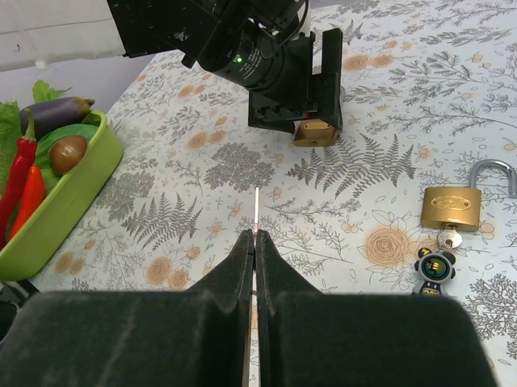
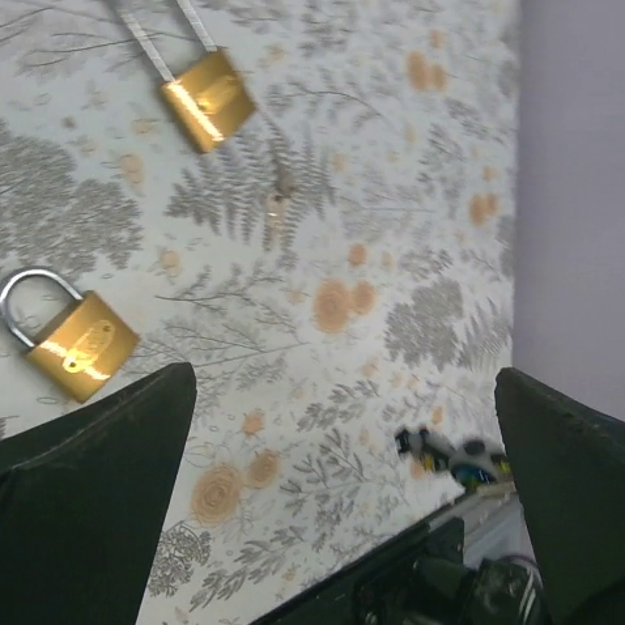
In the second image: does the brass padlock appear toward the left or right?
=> left
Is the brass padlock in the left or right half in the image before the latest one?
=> right
